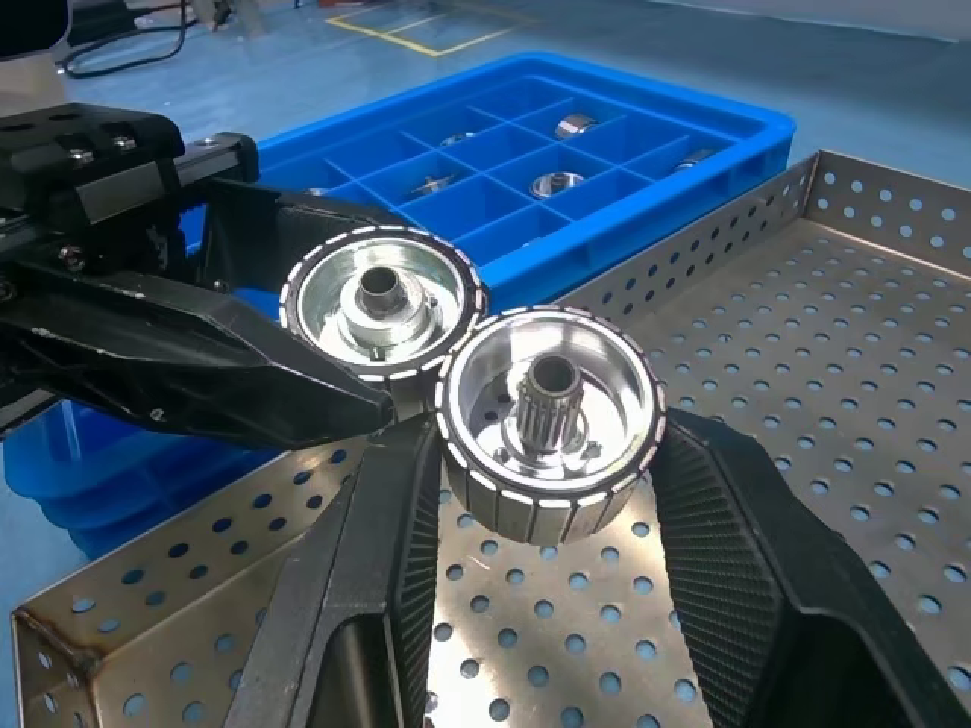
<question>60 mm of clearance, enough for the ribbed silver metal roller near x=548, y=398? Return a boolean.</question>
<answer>True</answer>
